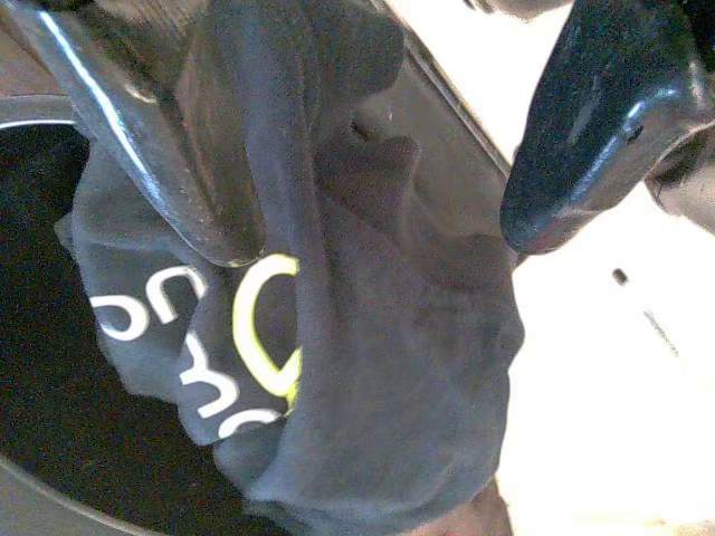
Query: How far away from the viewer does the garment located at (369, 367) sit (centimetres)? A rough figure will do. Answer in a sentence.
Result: In this image, the depth of the garment located at (369, 367) is roughly 17 centimetres.
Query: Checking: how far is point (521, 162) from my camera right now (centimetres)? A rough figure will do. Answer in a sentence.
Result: From the lens, point (521, 162) is about 9 centimetres away.
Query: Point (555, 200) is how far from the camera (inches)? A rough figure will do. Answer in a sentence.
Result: Point (555, 200) sits 3 inches from the camera.
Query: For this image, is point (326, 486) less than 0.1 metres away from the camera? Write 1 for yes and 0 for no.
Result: 0
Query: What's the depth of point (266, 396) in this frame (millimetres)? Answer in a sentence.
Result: Point (266, 396) lies at roughly 169 millimetres from the camera.
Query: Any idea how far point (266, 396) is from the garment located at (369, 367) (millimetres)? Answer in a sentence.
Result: The straight-line distance between point (266, 396) and the garment located at (369, 367) is 41 millimetres.
